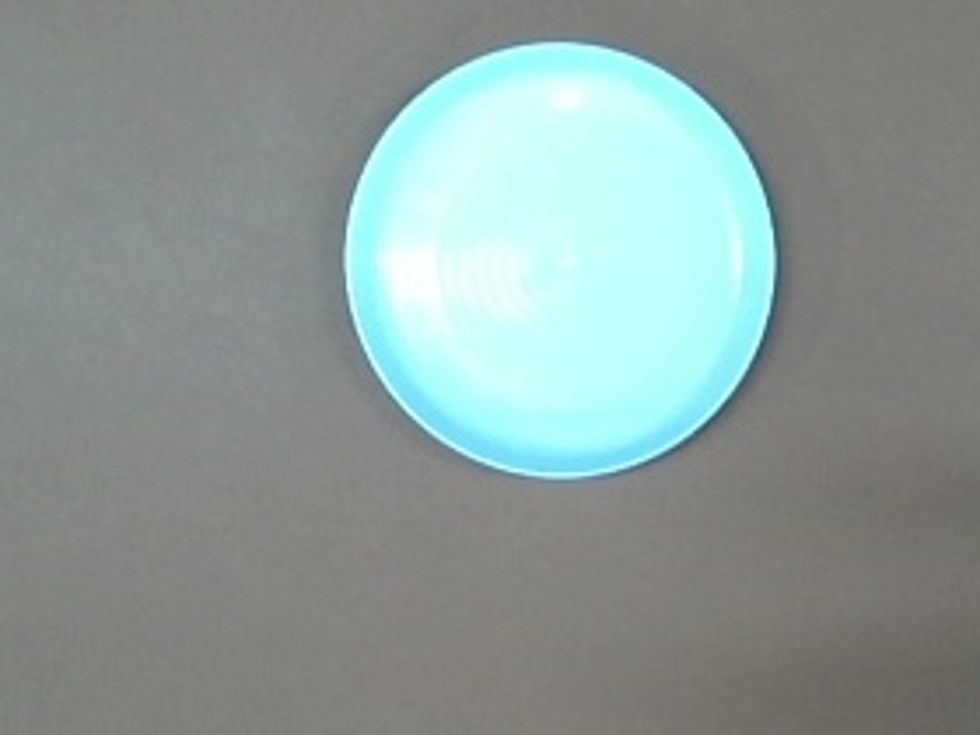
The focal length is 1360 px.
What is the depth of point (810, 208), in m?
0.604
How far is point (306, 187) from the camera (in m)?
0.595
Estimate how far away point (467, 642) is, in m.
0.623
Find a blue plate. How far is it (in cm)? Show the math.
Position in the image: (561, 232)
Edge pixels: (561, 43), (561, 477)
Size in the image = 477 - 43 = 434 px
Real size: about 18.6 cm
Distance = focal length * real size / size in the image = 1360 * 18.6 / 434 = 58.3 cm
